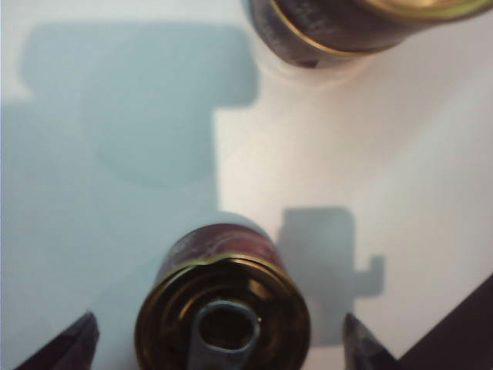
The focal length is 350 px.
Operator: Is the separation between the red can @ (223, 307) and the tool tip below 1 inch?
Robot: Yes.
